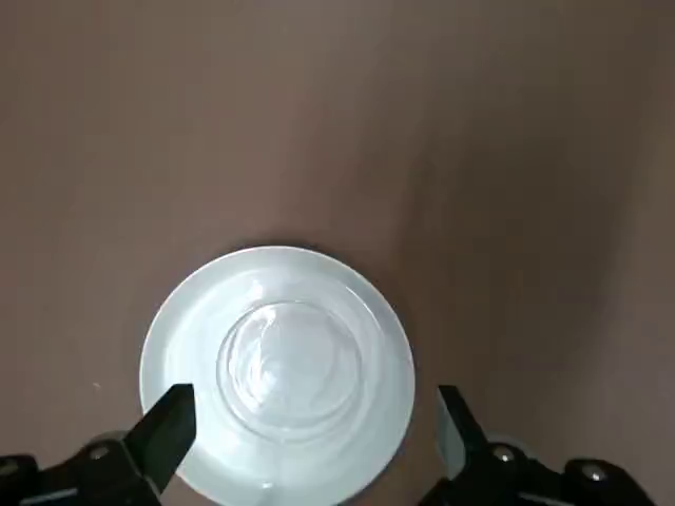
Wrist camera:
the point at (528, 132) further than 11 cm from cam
yes

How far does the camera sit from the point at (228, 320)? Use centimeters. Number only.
27.8

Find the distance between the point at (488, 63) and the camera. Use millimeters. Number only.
273

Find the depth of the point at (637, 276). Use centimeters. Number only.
27.7

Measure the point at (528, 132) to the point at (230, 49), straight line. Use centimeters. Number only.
20.9

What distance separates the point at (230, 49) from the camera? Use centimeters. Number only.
27.4

